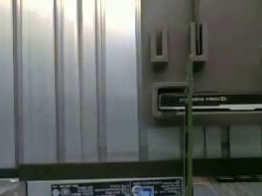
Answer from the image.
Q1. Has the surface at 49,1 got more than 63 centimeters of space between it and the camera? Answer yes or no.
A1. No.

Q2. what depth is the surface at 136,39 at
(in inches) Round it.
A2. 15 inches.

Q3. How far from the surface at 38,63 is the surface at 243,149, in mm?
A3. 216 millimeters.

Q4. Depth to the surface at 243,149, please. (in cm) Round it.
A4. 37 centimeters.

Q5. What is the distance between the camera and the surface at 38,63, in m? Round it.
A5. 0.39 meters.

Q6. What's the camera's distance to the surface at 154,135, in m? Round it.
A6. 0.38 meters.

